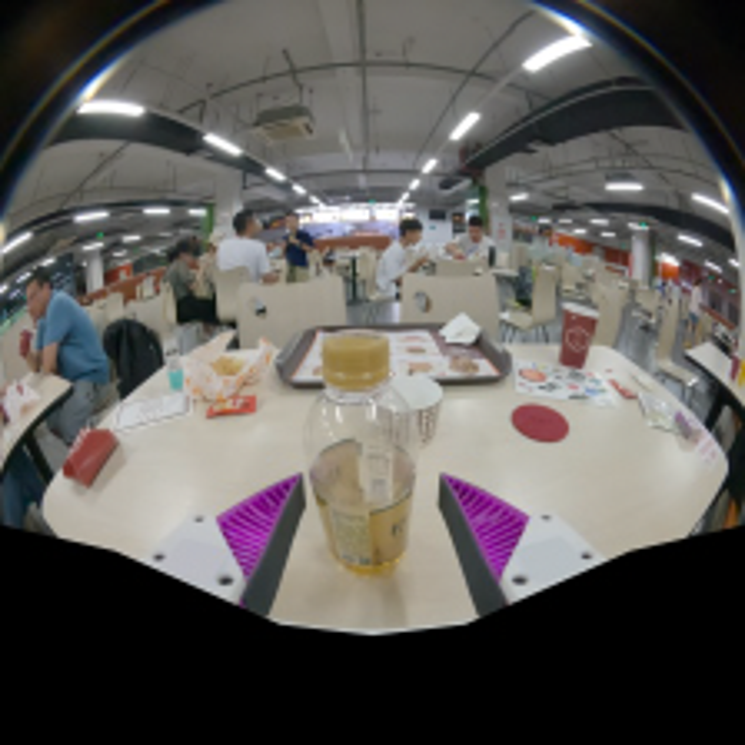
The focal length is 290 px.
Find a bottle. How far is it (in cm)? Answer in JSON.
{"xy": [360, 437], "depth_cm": 12.2}
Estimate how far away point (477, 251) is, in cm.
248.8
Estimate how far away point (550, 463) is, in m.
0.280
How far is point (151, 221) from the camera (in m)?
4.858
